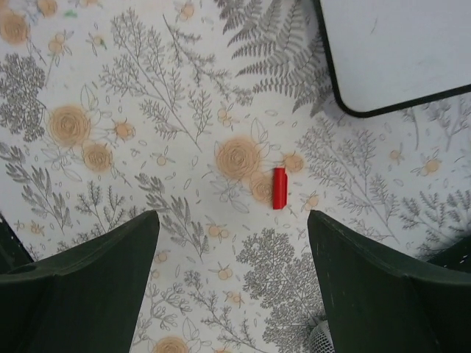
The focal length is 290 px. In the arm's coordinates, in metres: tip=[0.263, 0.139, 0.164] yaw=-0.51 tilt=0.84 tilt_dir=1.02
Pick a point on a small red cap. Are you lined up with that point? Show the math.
Small red cap: at (280, 188)
Spot straight below the gripper: (228, 194)
Gap right in the image ≈ 0.050 m
Gap up in the image ≈ 0.006 m
Image right, in the arm's axes = (cos(yaw), sin(yaw)) = (cos(-0.51), sin(-0.51)) = (0.873, -0.488)
Image up, in the arm's axes = (-sin(yaw), cos(yaw)) = (0.488, 0.873)
Move = gap right × image right + gap up × image up = 0.050 × (0.873, -0.488) + 0.006 × (0.488, 0.873) = (0.047, -0.019) m
Goal = tip + move = (0.263, 0.139) + (0.047, -0.019) = (0.310, 0.120) m
Distance to move = √(0.047² + (-0.019)²) = 0.051 m
Lined up (within 0.02 m)? 0.051 ≥ 0.02, so no
